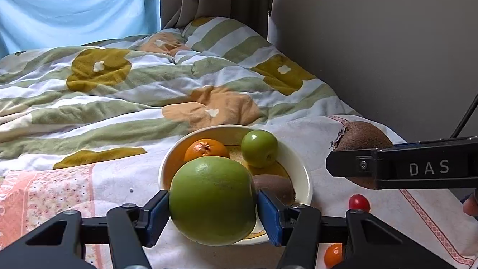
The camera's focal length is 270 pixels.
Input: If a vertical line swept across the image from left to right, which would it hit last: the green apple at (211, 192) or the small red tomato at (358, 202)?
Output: the small red tomato
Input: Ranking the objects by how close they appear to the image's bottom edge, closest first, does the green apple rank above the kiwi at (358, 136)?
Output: yes
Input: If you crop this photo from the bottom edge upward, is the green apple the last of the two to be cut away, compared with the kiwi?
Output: no
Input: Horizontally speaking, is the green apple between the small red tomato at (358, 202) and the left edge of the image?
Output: yes
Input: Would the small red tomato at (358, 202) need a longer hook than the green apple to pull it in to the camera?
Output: yes
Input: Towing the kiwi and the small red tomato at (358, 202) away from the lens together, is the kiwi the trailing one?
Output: yes
